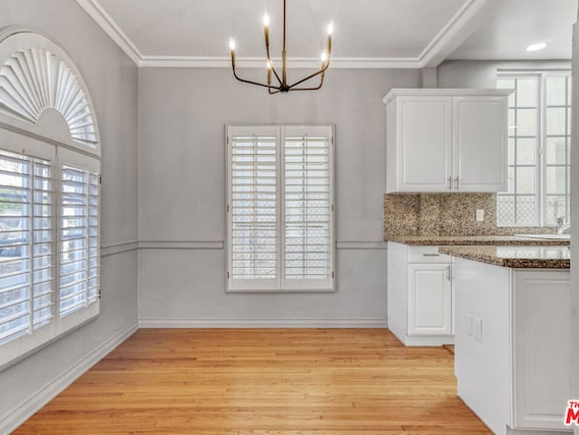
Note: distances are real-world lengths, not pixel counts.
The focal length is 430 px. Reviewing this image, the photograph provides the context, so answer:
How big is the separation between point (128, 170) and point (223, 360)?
2.00 meters

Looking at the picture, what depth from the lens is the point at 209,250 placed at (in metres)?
4.41

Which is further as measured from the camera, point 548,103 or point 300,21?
point 548,103

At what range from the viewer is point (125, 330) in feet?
13.2

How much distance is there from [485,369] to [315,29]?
2.94 metres

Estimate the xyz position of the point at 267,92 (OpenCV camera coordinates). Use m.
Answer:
(-0.23, -1.28, 4.40)

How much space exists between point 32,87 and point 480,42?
370cm

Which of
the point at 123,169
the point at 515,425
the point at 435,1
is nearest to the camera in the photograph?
the point at 515,425

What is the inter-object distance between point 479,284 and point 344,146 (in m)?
2.34

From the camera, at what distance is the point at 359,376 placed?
3082 millimetres

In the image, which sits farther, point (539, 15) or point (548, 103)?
point (548, 103)

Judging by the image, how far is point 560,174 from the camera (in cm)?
444

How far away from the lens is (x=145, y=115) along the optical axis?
4381 millimetres

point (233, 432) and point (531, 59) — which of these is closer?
point (233, 432)

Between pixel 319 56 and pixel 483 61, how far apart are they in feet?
5.59

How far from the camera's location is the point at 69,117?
2.91m

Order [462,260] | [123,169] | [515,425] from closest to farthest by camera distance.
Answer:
[515,425] < [462,260] < [123,169]

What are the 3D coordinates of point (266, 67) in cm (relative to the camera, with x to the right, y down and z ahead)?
(-24, -155, 443)

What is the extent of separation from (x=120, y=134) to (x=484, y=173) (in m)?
3.42

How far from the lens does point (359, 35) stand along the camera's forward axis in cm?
385

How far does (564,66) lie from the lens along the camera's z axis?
4.42 metres

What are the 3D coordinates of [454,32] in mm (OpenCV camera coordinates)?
(1391, -1563, 3626)

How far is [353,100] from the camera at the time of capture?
14.5 ft
